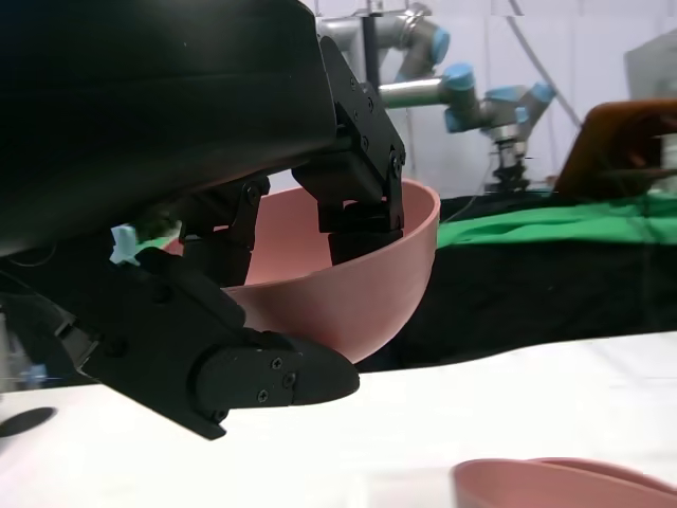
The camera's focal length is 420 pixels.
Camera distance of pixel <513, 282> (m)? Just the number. 0.739
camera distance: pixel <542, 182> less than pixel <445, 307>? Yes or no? No
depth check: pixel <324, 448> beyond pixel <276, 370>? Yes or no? Yes
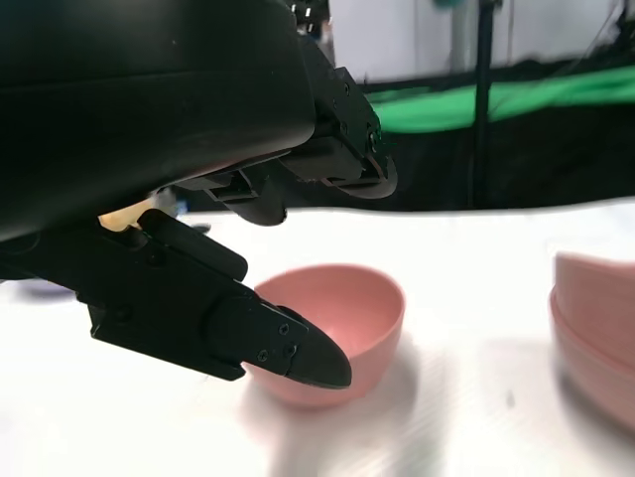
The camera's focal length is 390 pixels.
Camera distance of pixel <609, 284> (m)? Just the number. 0.192
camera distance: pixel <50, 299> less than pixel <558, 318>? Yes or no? No
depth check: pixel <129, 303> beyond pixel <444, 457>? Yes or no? No
